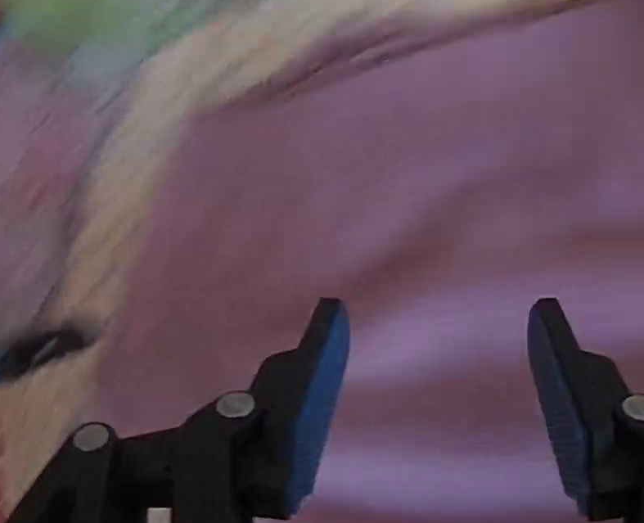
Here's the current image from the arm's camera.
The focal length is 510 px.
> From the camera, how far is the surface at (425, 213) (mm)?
I'd say 238 mm.
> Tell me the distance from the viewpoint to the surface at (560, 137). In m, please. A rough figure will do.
I'd say 0.21 m.
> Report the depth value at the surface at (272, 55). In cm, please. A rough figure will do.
It's 43 cm away.
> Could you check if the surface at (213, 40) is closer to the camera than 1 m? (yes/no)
Yes.
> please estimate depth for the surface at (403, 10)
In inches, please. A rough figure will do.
Looks like 13 in.
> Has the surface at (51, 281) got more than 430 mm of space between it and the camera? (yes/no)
Yes.
